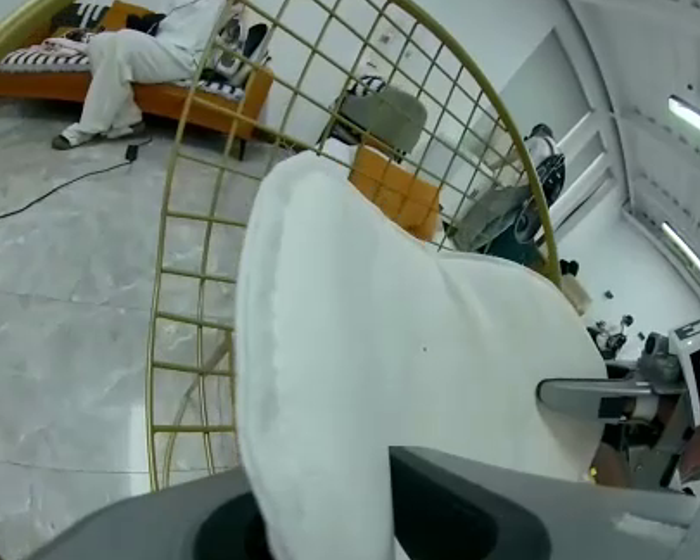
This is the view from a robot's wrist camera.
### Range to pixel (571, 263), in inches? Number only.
158.0

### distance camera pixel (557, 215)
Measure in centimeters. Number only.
372.3

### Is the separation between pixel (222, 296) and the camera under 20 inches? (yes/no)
No.

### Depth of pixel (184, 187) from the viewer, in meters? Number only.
1.055

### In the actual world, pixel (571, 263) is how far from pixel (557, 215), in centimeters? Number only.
103.9

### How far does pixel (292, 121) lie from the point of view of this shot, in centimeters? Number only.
196.0

